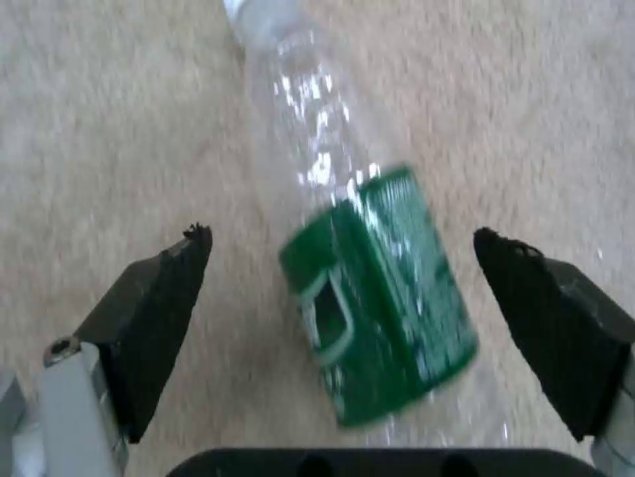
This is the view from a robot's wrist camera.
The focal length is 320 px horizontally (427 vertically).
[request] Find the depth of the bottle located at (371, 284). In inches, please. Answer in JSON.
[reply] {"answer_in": 3.5}
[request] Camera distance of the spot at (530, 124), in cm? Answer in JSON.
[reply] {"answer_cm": 19.9}
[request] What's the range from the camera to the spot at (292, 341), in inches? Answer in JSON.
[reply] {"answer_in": 5.4}
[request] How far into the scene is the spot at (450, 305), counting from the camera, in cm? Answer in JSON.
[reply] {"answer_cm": 9.3}
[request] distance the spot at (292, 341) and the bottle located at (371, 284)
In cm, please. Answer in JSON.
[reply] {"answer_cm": 6.0}
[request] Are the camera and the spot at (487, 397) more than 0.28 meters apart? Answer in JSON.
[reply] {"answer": false}
